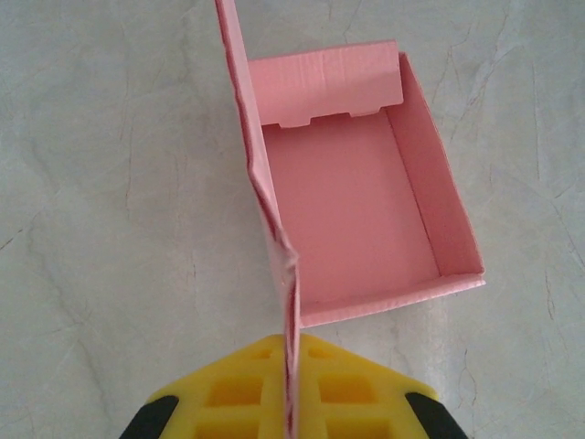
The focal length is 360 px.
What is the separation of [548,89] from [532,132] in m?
0.043

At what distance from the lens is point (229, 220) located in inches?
9.21

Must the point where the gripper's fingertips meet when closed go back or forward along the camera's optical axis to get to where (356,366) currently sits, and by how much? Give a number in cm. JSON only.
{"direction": "back", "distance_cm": 2.0}

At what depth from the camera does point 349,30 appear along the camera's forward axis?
0.277 m

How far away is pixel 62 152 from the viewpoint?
234 millimetres

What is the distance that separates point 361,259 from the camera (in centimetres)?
22.8

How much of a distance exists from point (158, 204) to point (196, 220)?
0.087 feet

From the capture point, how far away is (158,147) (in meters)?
0.241

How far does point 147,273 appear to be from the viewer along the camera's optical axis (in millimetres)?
222

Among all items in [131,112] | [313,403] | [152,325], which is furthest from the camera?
[131,112]

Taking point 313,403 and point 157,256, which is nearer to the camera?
point 313,403

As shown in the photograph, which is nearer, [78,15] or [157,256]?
[157,256]

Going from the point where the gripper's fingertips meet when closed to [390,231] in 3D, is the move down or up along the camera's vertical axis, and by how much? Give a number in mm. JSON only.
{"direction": "up", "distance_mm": 28}

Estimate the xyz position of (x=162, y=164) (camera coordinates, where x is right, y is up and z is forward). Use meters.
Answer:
(-0.083, 0.038, 0.238)

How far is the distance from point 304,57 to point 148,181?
0.126 meters

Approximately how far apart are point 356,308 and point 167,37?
23.0cm

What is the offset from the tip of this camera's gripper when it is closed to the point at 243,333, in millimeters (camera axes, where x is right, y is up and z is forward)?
(-27, -34, 126)

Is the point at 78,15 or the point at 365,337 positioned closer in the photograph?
the point at 365,337

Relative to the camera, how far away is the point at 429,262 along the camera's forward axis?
0.229m

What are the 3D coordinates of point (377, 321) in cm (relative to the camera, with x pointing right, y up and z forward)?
(5.7, -6.4, 22.8)

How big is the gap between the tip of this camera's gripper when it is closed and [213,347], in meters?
0.137

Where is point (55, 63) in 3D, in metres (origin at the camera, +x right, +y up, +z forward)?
(-0.161, 0.109, 0.247)

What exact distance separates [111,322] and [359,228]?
164mm

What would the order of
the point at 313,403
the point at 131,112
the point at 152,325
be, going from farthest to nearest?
the point at 131,112 → the point at 152,325 → the point at 313,403

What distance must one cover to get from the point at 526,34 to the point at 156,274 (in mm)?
342

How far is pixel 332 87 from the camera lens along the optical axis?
220mm

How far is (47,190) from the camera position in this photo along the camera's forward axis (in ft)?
0.745
